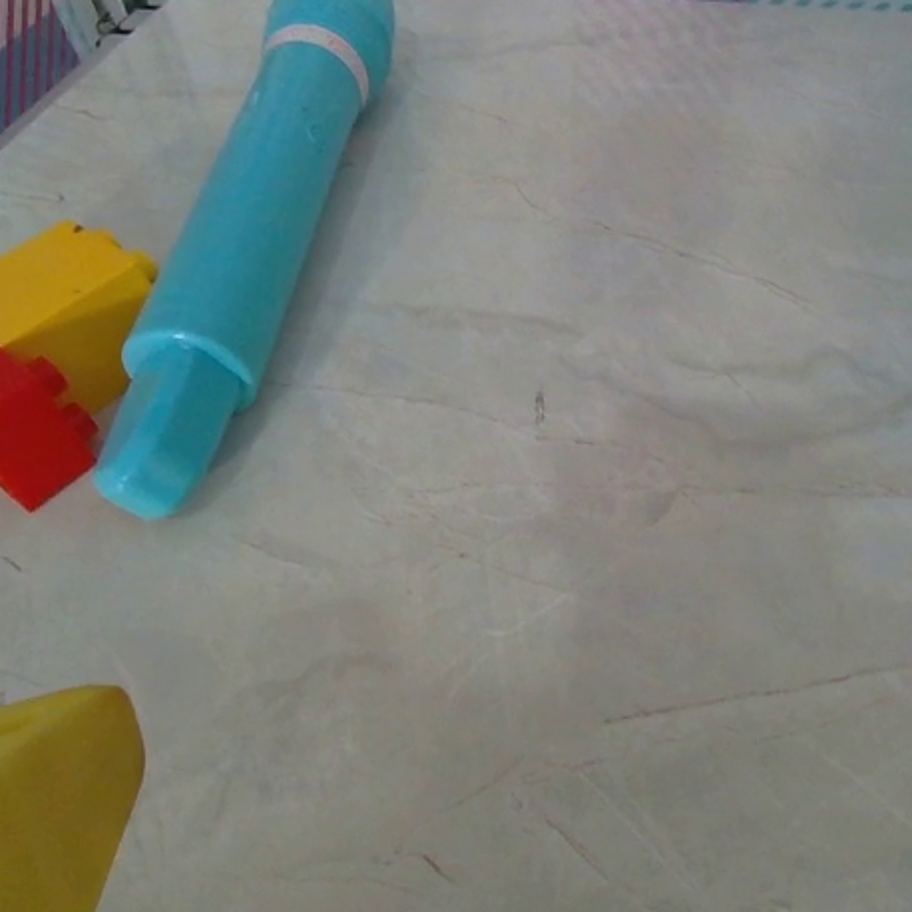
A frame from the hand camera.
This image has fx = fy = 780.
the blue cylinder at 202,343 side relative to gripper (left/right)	Left
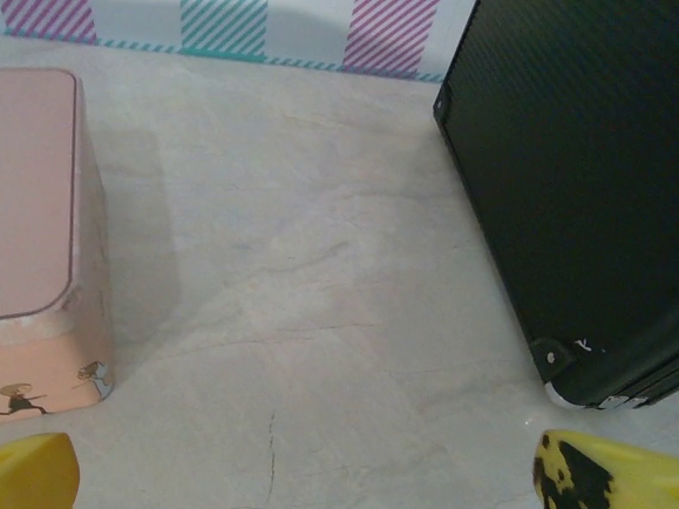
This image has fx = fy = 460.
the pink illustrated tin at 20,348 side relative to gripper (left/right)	Left
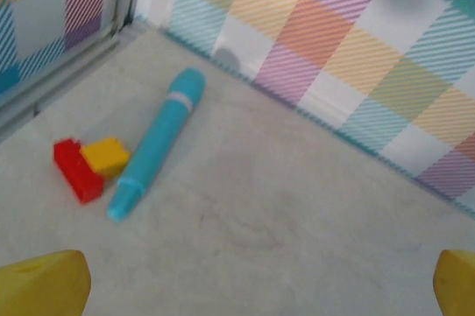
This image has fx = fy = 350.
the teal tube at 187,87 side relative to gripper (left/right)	Left
